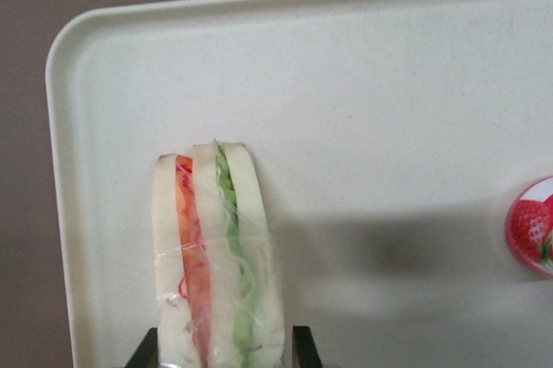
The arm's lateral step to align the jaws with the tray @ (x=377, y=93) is 7.3 centimetres right.
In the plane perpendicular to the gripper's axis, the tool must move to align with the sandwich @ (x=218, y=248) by 0.1 centimetres left and 3.9 centimetres up.
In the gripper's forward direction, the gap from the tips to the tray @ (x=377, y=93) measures 3.8 centimetres.
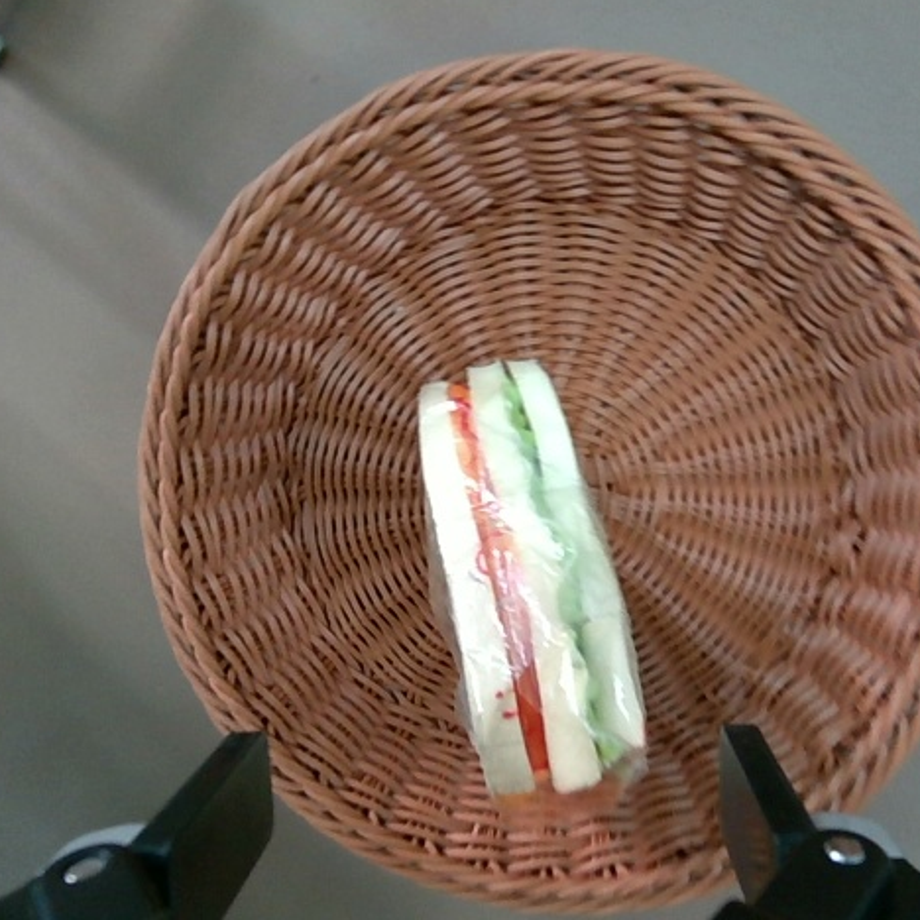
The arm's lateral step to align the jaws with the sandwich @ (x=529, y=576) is 0.8 centimetres right.
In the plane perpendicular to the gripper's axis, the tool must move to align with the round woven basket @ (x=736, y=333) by 8.4 centimetres right and 7.8 centimetres up.
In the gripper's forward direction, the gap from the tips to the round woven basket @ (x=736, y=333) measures 13.8 centimetres.
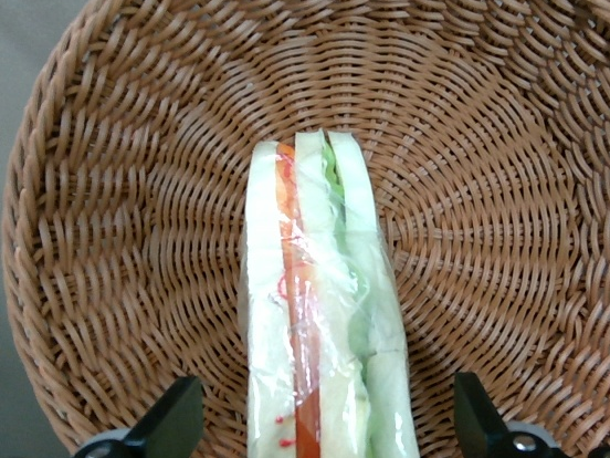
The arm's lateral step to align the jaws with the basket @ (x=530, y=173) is 9.7 centimetres right.
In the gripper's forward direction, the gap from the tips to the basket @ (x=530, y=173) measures 5.5 centimetres.
